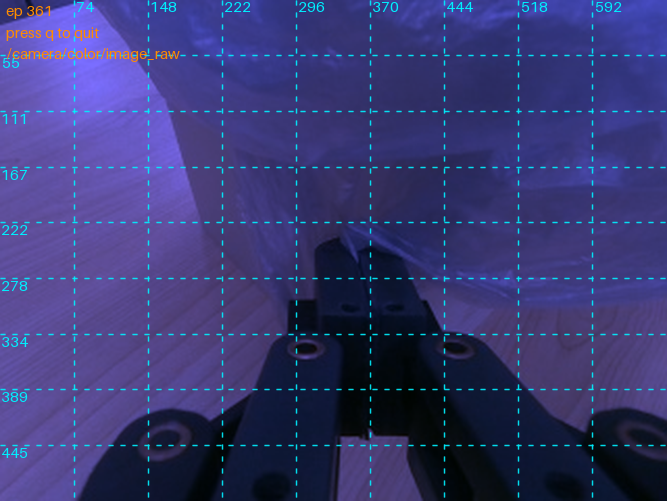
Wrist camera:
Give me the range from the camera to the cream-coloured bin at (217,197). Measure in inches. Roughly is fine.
7 inches
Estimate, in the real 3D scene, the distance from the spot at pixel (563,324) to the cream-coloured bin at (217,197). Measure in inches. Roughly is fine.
6 inches
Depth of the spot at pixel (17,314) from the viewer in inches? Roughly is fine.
7 inches
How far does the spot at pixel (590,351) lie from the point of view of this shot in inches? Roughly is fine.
7 inches
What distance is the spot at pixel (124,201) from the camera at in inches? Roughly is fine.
9 inches
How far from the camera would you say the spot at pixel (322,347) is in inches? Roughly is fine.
3 inches
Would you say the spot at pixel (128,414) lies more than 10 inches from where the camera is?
No
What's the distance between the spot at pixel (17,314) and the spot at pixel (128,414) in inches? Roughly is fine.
3 inches
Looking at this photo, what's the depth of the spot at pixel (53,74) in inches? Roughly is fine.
12 inches
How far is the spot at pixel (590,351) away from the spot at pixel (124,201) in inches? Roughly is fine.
9 inches
